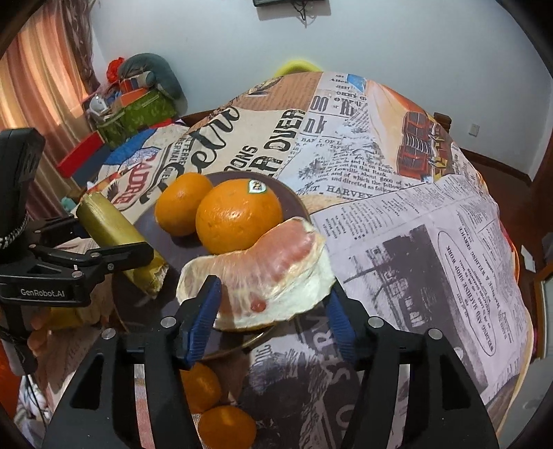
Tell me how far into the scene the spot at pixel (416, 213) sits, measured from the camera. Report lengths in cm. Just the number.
17.3
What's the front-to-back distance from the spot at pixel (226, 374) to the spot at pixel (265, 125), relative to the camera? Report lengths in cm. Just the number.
23.1
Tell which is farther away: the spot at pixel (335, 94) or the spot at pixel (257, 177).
spot at pixel (335, 94)
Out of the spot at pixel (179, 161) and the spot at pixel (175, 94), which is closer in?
spot at pixel (179, 161)
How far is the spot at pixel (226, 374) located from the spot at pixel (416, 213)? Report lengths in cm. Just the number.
21.3
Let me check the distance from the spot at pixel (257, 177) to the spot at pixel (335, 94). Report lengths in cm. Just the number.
31.7
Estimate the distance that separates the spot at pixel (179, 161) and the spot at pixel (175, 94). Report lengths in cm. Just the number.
142.1
